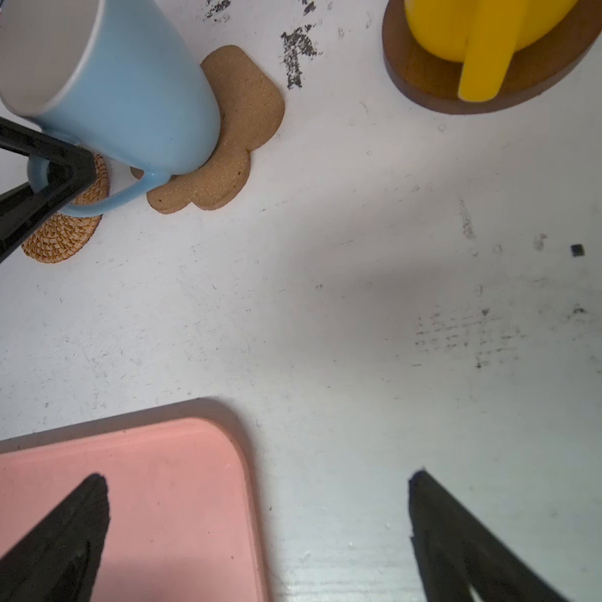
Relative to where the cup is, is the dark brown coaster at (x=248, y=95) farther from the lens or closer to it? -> farther
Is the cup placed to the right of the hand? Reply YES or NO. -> YES
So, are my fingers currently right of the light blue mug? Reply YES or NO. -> YES
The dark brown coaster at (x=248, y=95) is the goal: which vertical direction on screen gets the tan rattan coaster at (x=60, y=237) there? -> up
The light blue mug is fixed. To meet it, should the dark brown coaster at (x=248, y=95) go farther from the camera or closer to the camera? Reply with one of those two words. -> closer
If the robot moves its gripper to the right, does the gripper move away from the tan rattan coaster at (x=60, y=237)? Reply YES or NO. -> YES
